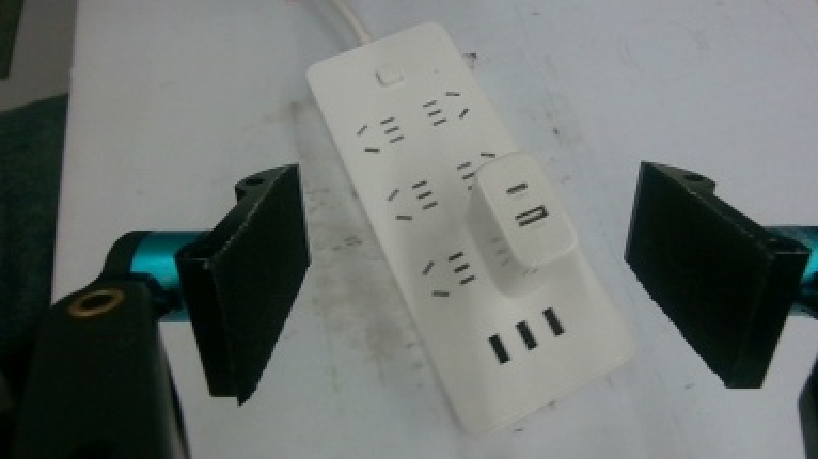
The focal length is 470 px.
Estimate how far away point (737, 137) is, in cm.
28.1
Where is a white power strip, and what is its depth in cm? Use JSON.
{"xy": [524, 331], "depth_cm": 20.9}
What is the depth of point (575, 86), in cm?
29.5
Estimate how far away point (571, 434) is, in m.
0.22
